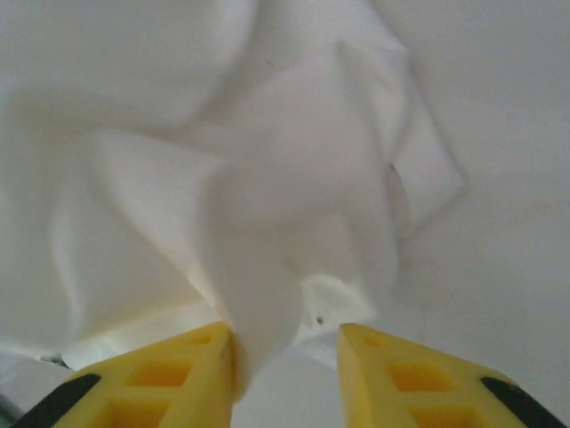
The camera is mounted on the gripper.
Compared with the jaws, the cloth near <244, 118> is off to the left.
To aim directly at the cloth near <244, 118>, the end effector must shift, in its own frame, up.
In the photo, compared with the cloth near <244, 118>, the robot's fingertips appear lower.
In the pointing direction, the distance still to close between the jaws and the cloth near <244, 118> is 11.1 centimetres.
